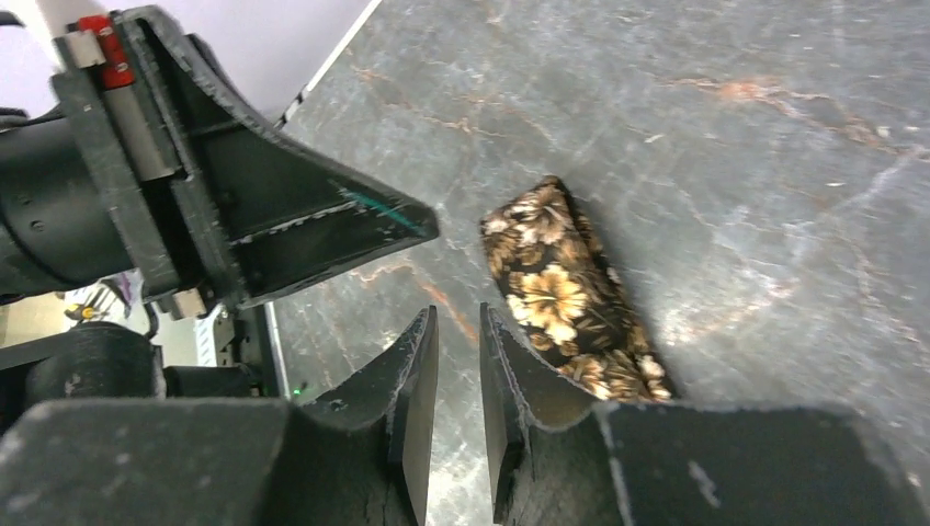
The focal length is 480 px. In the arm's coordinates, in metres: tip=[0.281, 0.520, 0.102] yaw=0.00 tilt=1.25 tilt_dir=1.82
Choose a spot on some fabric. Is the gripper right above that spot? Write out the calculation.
Fabric: at (556, 278)
Where the gripper would land: (539, 336)
Offset right in the image ≈ 0.011 m
Offset up in the image ≈ 0.021 m
Image right, in the arm's axes = (cos(yaw), sin(yaw)) = (cos(0.00), sin(0.00)) = (1.000, 0.000)
Image up, in the arm's axes = (-sin(yaw), cos(yaw)) = (0.000, 1.000)
Move = offset right × image right + offset up × image up = 0.011 × (1.000, 0.000) + 0.021 × (0.000, 1.000) = (0.011, 0.021) m
Target = tip + move = (0.281, 0.520) + (0.011, 0.021) = (0.292, 0.541) m
Length of the move = √(0.011² + 0.021²) = 0.024 m
Lined up (within 0.02 m)? 0.024 ≥ 0.02, so no
